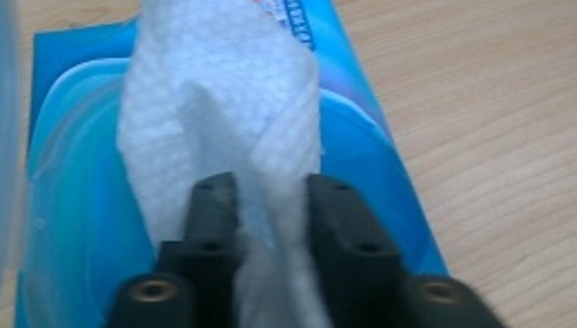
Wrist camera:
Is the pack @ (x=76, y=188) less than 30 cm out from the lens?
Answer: Yes
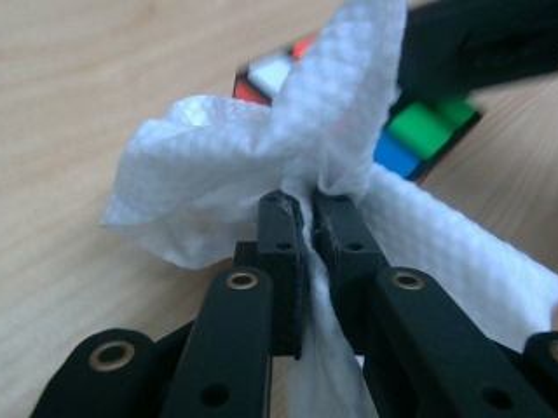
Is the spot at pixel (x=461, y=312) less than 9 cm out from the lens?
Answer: Yes
